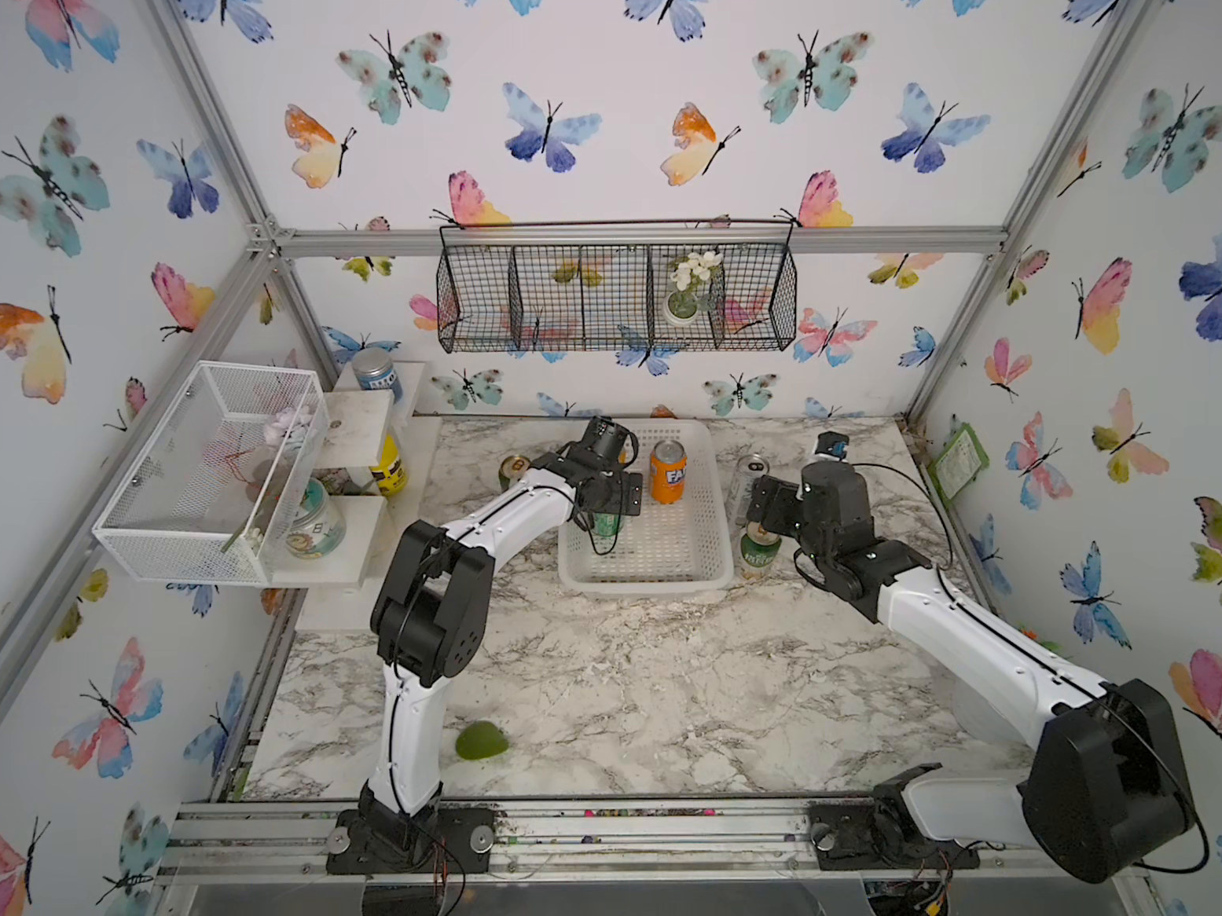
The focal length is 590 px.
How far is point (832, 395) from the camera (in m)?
1.20
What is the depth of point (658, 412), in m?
1.24
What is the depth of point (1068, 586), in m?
0.86
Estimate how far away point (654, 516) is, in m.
1.08
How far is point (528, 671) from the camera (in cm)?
90.0
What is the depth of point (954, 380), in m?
1.16
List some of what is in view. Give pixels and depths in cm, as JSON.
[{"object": "white stepped shelf unit", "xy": [403, 417], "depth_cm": 102.1}, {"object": "white flower vase", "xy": [694, 277], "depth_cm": 90.9}, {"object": "green lime fruit", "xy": [486, 736], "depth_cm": 82.1}, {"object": "green framed card", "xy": [964, 456], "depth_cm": 110.3}]
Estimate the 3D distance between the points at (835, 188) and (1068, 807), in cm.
84.2
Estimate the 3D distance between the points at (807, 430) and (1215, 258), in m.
0.65
